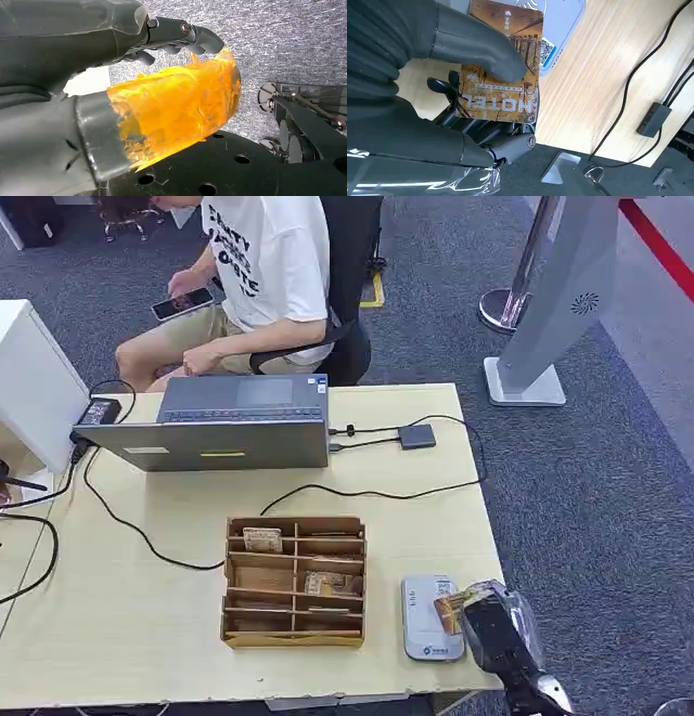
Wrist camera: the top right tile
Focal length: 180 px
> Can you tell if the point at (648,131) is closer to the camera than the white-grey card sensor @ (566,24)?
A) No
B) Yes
A
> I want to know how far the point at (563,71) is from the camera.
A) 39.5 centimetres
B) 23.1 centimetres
B
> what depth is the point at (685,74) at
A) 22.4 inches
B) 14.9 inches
B
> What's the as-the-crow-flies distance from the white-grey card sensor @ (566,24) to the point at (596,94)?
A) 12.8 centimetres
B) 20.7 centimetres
A
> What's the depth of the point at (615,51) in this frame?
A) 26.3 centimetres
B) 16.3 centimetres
A
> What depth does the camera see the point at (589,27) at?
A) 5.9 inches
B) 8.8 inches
B
